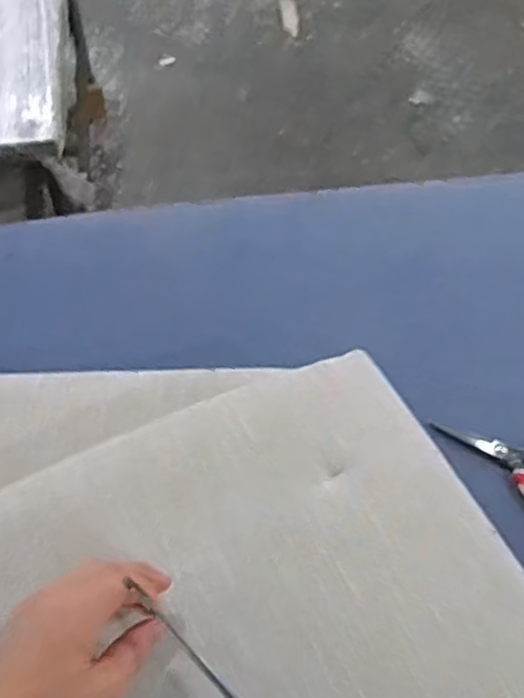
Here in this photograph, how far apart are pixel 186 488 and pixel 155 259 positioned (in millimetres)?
534

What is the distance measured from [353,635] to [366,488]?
121mm

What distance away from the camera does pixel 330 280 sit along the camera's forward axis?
984 millimetres

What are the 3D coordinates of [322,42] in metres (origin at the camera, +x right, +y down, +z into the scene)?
(0.213, -1.116, 2.772)

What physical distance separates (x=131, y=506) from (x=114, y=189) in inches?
73.69

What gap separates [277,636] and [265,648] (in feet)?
0.042

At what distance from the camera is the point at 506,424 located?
82.7 centimetres

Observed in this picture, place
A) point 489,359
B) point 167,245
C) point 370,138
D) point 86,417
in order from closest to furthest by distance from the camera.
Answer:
point 86,417 → point 489,359 → point 167,245 → point 370,138

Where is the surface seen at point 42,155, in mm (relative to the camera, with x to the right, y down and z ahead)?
(-405, -348, 1298)

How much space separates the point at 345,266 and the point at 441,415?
255 millimetres

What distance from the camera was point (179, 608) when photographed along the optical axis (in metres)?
0.473

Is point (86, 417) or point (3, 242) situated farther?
point (3, 242)

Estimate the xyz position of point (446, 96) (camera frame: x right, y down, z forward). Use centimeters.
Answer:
(60.6, -82.4, 249.3)

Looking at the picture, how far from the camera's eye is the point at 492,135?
2.321 metres

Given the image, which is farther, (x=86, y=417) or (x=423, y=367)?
(x=423, y=367)

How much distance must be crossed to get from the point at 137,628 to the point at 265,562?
12.5 centimetres

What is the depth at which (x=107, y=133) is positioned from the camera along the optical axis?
2391mm

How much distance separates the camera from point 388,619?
0.486 meters

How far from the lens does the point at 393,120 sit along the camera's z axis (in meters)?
2.395

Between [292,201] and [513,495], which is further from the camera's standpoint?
[292,201]

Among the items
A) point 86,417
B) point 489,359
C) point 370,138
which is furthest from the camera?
point 370,138

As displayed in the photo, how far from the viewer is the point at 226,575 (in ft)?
1.623

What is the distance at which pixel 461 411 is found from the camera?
86.1cm
